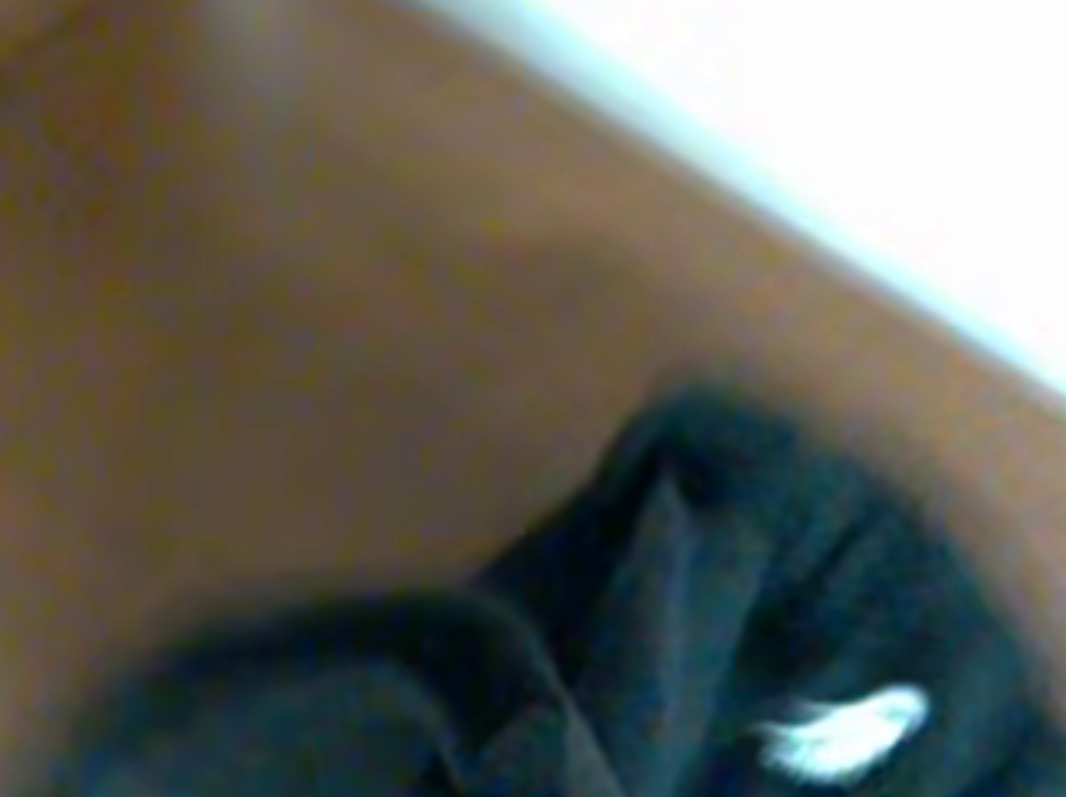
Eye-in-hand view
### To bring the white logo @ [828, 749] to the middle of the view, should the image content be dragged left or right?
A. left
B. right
A

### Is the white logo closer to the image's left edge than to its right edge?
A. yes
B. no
B

